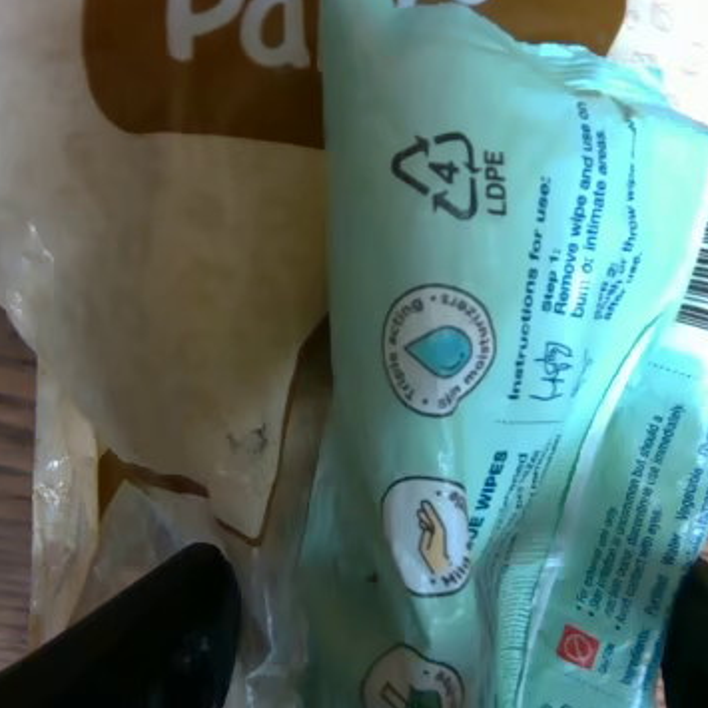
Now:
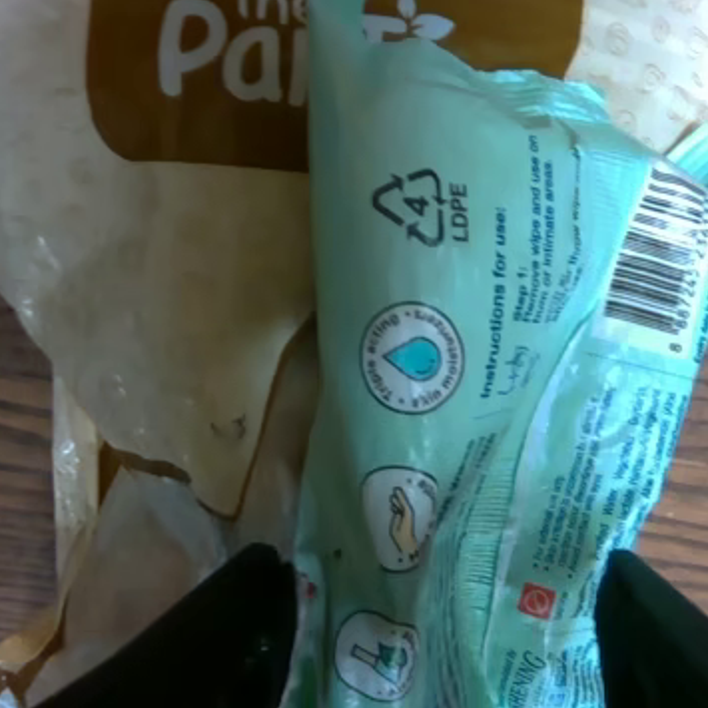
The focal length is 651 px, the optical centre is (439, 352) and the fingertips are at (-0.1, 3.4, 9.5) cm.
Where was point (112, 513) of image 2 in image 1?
[117, 533]
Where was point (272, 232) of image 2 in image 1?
[289, 214]
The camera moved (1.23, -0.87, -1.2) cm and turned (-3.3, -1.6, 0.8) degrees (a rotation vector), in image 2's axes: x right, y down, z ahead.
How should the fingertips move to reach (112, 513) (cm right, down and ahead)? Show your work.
Match in image 1: (117, 533)
Lens distortion: small
With the camera's turn undone = (117, 533) rotated by (3.3, 1.6, -0.8) degrees = (146, 495)
Parallax in x = 146 − 112 = 34 px
Pixels from centre = 146 − 439 = -293 px
Depth = (focal length × move right − pixels from centre × move ahead) / parallax = (651 × 1.23 − (-293) × (-1.2)) / 34 = (800.73 − 351.6) / 34 = 449.13 / 34 = 13.2 cm
Right of the camera = (x − centre x) × depth / focal length = (112 − 439) × 13.2 / 651 = -6.6 cm
Down from the camera = (y − centre y) × depth / focal length = (513 − 352) × 13.2 / 651 = 3.3 cm
From the fingertips = (right, down, depth) − fingertips = (-6.6, 3.3, 13.2) − (-0.1, 3.4, 9.5) = (-6.5, -0.1, 3.7) cm
Between the fingers? no
